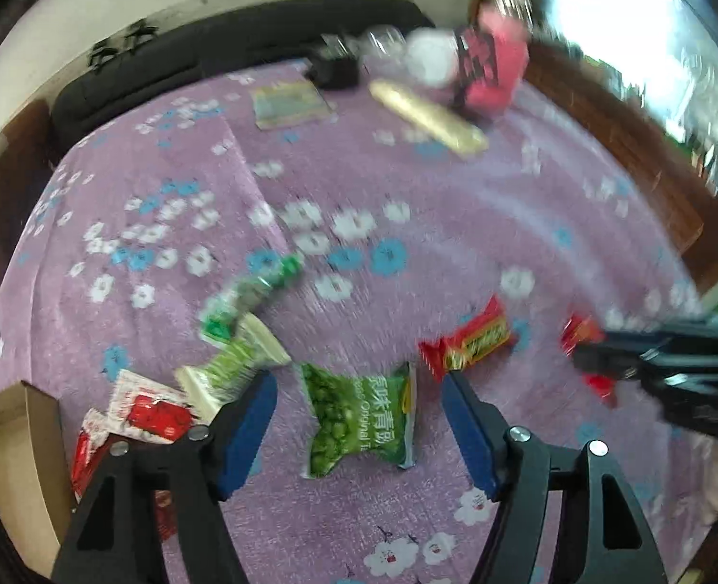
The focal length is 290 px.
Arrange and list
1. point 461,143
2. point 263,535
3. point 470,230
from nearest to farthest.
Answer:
point 263,535 → point 470,230 → point 461,143

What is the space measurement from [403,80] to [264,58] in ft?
3.000

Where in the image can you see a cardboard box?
(13, 444)

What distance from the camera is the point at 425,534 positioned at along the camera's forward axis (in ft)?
0.341

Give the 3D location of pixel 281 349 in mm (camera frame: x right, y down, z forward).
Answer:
(-39, 29, 142)

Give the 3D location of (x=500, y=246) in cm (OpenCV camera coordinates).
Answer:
(10.1, -3.3, 19.2)

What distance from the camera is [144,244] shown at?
0.585ft

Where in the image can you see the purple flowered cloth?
[408,215]

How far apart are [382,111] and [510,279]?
0.762 feet

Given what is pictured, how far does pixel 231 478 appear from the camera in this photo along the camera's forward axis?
6.1 centimetres

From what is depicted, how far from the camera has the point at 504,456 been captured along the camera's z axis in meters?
0.064

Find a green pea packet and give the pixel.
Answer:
(360,416)

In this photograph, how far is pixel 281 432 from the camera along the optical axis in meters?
0.128

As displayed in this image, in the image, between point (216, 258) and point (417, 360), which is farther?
point (216, 258)

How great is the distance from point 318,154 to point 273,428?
21.2 cm

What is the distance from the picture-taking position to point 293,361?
0.480ft

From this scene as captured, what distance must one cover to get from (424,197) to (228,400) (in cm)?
18.7

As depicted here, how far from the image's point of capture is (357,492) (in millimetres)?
115

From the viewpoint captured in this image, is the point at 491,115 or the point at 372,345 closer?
the point at 372,345

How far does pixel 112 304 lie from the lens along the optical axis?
0.153 meters
